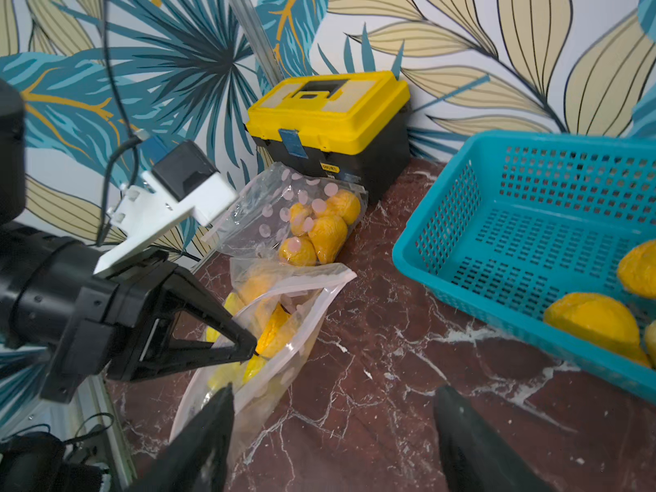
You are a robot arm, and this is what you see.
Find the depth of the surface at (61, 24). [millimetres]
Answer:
around 461 mm
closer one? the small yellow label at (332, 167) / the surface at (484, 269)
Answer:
the surface at (484, 269)
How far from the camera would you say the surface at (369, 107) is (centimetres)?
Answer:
around 45.5 cm
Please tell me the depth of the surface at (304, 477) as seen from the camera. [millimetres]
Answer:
around 333 mm
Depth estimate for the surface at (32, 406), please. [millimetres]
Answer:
around 580 mm
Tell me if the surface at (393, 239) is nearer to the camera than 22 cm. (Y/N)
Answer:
N
